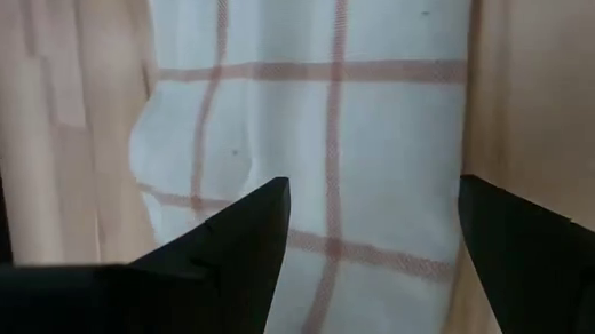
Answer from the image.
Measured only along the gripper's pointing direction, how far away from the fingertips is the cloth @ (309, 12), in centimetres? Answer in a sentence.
Ignoring sideways offset, the cloth @ (309, 12) is ahead of the fingertips along the approach axis by 6.1 cm.
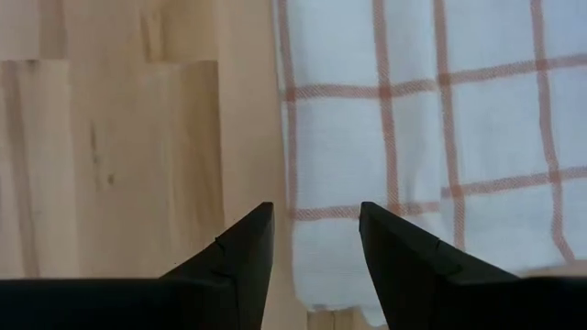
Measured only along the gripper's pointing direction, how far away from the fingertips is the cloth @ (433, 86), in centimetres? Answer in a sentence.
Ignoring sideways offset, the cloth @ (433, 86) is ahead of the fingertips along the approach axis by 8.3 cm.
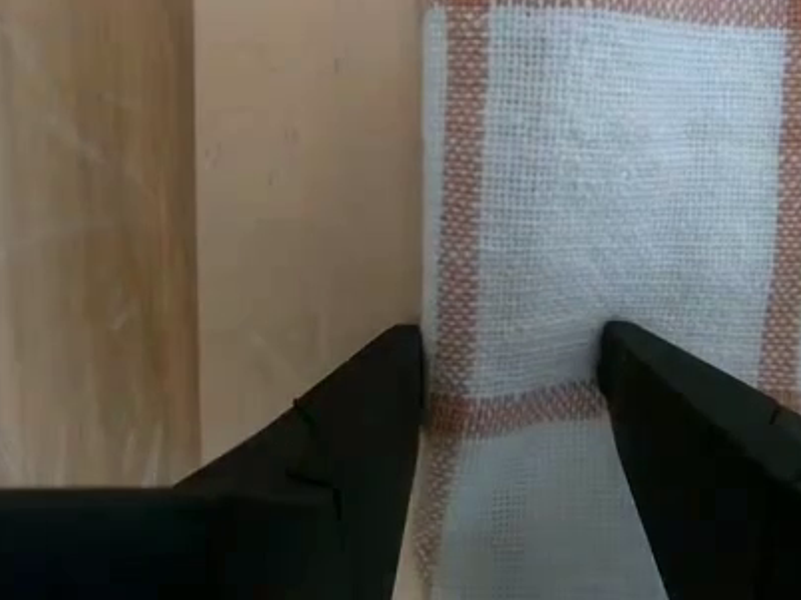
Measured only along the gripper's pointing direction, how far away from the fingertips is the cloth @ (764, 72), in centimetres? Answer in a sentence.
Ignoring sideways offset, the cloth @ (764, 72) is ahead of the fingertips along the approach axis by 0.7 cm.
